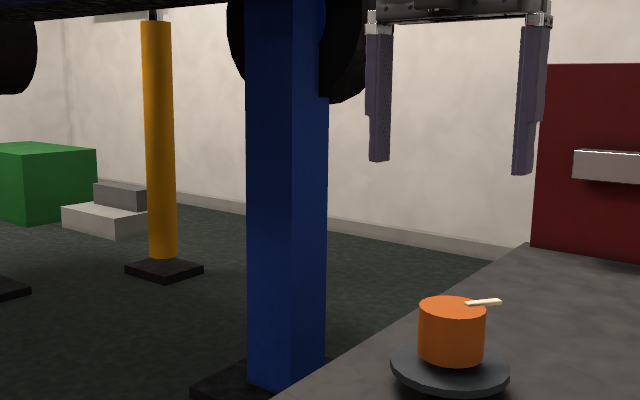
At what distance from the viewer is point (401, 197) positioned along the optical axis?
4819mm

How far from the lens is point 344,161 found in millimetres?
5099

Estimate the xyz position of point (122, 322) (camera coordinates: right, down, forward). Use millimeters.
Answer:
(-1016, 630, 3075)

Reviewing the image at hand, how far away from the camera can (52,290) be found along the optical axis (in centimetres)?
353.7

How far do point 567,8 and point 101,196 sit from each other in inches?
153.27

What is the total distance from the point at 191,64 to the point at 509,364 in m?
5.79

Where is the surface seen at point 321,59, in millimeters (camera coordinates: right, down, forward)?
(5, -499, 2122)

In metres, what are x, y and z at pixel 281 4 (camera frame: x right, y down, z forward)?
(-0.129, -0.656, 2.005)

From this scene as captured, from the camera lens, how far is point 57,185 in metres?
5.24

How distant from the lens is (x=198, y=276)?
3.84 metres

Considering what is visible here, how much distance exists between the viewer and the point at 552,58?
157.07 inches

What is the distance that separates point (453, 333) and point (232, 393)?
1875 mm

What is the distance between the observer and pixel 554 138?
43.81 inches

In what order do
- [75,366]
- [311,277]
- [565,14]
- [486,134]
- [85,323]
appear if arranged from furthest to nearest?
[486,134], [565,14], [85,323], [75,366], [311,277]

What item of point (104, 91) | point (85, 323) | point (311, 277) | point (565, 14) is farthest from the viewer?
point (104, 91)

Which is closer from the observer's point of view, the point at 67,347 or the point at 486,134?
the point at 67,347

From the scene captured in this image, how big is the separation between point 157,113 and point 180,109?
2.70 metres

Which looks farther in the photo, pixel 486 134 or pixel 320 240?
pixel 486 134

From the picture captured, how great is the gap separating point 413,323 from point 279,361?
1.56 metres

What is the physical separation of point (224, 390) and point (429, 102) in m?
2.95

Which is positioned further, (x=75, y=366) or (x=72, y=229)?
(x=72, y=229)

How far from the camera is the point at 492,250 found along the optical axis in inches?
168.08

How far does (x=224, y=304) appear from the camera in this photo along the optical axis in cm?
335.0
